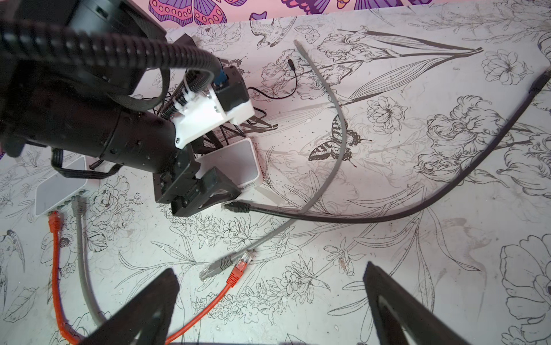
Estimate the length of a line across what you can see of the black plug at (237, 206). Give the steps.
Actual size ≈ 4.1 cm
Opposite edges: (222, 206), (250, 207)
Size in the image = √((250 - 222)² + (207 - 206)²) = 28 px
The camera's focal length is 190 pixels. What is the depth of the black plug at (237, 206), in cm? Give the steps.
Distance from the camera = focal length × actual size / size in the image = 190 × 4.1 / 28 = 27.8 cm
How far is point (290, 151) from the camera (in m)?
0.301
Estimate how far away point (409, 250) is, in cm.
22.0
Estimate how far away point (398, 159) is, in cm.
26.3
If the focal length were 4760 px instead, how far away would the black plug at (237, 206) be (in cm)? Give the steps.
Distance from the camera = focal length × actual size / size in the image = 4760 × 4.1 / 28 = 697.0 cm
